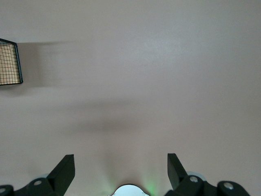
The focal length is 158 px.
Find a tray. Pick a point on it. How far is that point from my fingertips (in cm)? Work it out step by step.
Where the fingertips would meet: at (121, 156), depth ≈ 16.4 cm
Tray: at (10, 61), depth ≈ 59.9 cm
Forward = object depth - fingertip depth = 59.9 - 16.4 = 43.5 cm
Right of the fingertips ≈ -45.4 cm
Down from the fingertips ≈ -20.2 cm
Straight-line distance = √(forward² + right² + down²) = √(43.5² + (-45.4)² + (-20.2)²) = 66.0 cm
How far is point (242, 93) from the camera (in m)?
0.627
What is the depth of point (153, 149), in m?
0.679
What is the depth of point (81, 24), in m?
0.595
